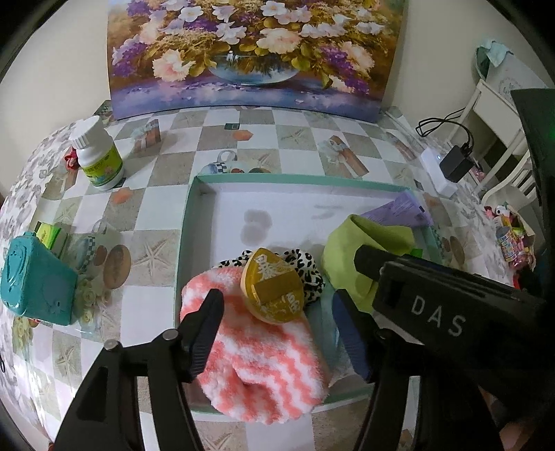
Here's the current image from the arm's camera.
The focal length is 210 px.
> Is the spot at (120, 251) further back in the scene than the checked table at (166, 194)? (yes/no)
no
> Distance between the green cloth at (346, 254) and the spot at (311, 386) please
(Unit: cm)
Around 10.2 cm.
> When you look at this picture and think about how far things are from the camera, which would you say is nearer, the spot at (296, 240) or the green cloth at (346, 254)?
The closer one is the green cloth at (346, 254).
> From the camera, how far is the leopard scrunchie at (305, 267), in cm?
16.9 cm or so.
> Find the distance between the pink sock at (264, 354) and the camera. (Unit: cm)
The pink sock at (264, 354) sits about 12.8 cm away.
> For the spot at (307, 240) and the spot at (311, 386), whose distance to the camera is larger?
Farther: the spot at (307, 240)
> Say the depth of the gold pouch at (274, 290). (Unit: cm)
Roughly 12.9 cm from the viewpoint.
